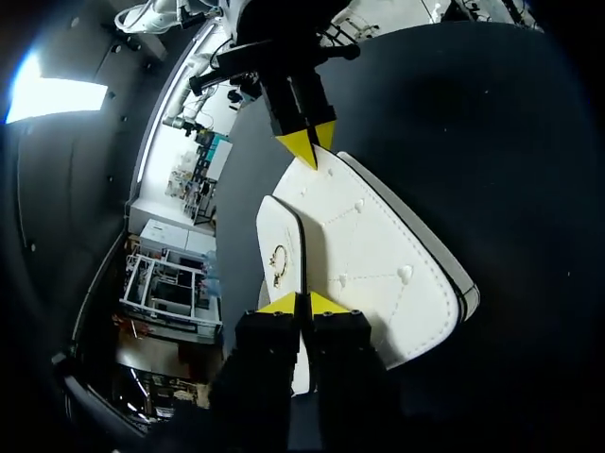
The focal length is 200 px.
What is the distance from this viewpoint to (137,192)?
13.955 ft

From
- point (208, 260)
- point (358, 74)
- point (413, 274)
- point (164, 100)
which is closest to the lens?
point (413, 274)

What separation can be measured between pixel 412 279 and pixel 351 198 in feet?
0.209

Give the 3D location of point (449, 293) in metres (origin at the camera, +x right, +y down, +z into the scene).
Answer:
(0.060, 0.028, 0.062)

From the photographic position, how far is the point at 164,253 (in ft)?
11.520

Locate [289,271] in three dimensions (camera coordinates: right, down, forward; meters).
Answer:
(-0.009, 0.035, 0.147)

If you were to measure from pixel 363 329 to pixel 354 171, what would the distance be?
9.3 cm

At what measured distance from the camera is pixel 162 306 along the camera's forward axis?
7.927 feet

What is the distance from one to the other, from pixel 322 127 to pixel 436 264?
132 millimetres

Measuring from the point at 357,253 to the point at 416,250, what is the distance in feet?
0.125

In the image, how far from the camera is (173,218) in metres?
4.485

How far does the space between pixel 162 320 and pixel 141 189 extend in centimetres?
416.9

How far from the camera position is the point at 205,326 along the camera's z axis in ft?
8.690

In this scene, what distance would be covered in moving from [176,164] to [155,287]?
3.348 metres

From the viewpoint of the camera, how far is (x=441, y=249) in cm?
9.9

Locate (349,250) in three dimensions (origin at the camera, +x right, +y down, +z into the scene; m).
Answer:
(0.028, 0.016, 0.119)

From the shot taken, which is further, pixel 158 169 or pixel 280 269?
pixel 158 169

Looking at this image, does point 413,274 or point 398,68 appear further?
point 398,68

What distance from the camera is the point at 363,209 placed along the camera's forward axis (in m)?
0.113

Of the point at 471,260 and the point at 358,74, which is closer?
the point at 471,260

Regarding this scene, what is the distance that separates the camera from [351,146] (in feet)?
0.679

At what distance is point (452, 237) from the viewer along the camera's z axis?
3.92 inches

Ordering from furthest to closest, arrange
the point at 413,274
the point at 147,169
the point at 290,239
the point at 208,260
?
1. the point at 147,169
2. the point at 208,260
3. the point at 290,239
4. the point at 413,274
